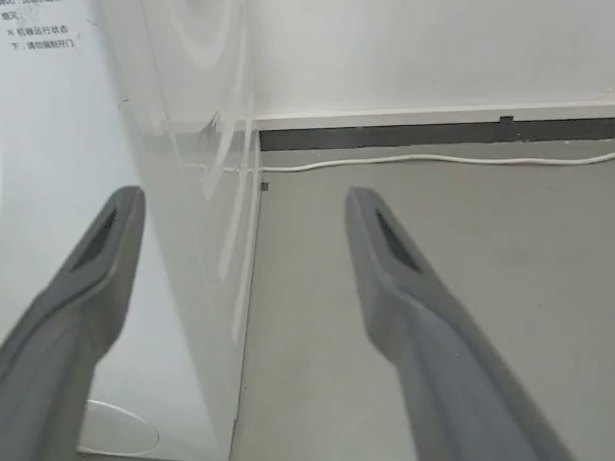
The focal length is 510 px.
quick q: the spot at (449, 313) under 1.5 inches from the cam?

No.

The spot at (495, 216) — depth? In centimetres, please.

76

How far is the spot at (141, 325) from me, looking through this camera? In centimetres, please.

34

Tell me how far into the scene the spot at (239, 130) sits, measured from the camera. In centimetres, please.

59

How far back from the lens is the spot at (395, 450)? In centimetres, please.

54

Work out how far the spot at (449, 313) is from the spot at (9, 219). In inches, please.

11

